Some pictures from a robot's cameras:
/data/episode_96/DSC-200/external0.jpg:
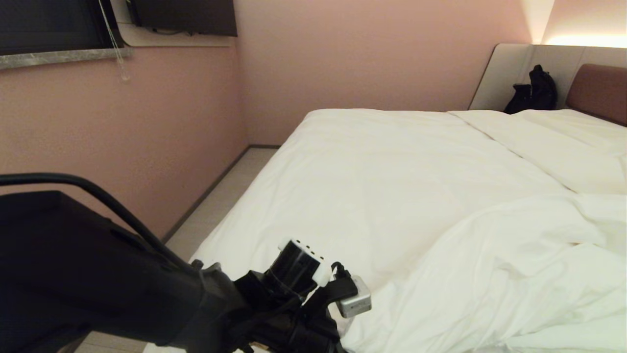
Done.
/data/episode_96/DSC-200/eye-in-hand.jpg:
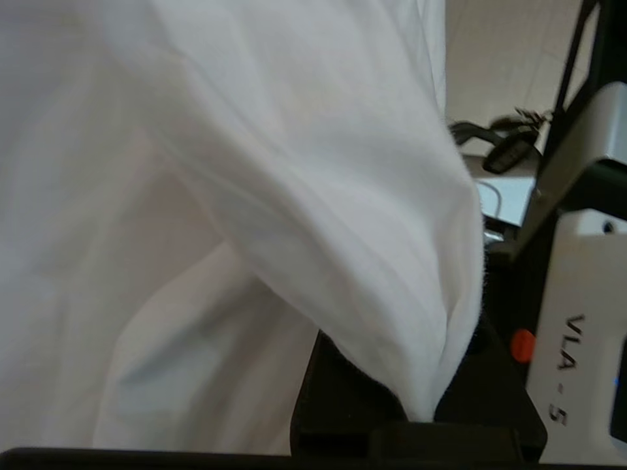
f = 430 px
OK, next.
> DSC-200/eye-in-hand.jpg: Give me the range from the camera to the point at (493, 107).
~1.026 meters
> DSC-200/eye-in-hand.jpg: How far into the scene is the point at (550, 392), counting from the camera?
~0.231 meters
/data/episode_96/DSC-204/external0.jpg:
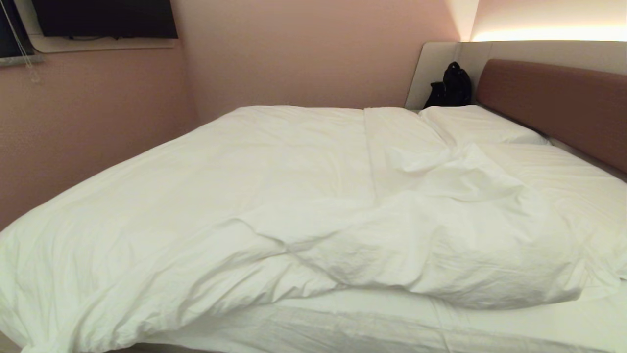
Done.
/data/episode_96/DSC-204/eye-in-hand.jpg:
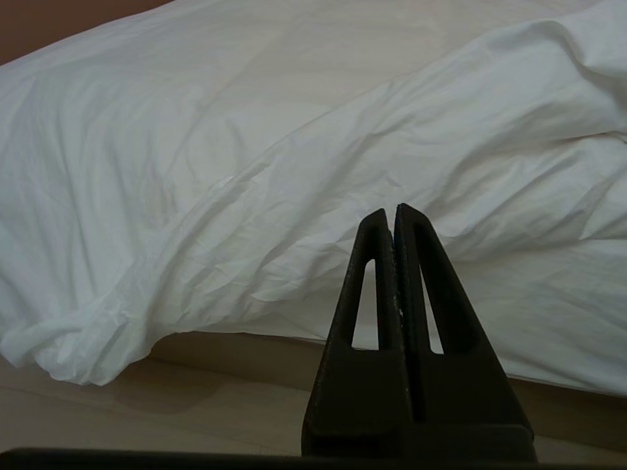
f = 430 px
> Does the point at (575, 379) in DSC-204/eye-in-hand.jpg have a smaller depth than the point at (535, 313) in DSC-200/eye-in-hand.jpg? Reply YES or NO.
NO
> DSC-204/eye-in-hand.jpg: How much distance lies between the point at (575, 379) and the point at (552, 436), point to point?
~0.265 meters
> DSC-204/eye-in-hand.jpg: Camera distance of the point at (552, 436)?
~0.699 meters
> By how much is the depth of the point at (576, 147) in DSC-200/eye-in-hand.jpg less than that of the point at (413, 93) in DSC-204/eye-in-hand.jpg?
0.084 meters
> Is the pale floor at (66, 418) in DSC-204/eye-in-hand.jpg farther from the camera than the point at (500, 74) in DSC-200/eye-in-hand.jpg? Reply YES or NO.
NO
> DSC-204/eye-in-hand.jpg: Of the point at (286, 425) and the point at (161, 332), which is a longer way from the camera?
the point at (286, 425)
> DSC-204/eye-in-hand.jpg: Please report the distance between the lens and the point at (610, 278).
~0.431 meters
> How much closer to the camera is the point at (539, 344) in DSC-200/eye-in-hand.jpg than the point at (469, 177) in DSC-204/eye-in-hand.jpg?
0.124 meters
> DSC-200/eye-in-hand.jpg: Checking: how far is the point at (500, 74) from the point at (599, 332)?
~0.990 meters
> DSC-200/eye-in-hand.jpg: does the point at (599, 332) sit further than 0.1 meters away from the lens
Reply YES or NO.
YES
